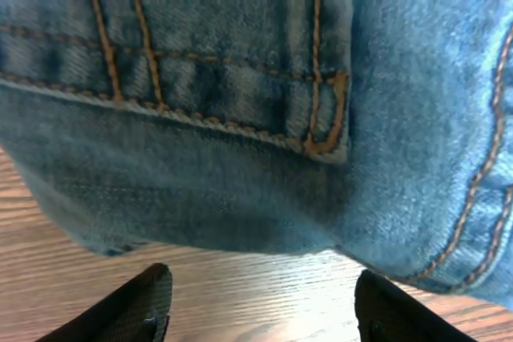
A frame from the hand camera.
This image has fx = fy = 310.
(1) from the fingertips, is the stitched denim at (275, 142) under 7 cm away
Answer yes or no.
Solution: Yes
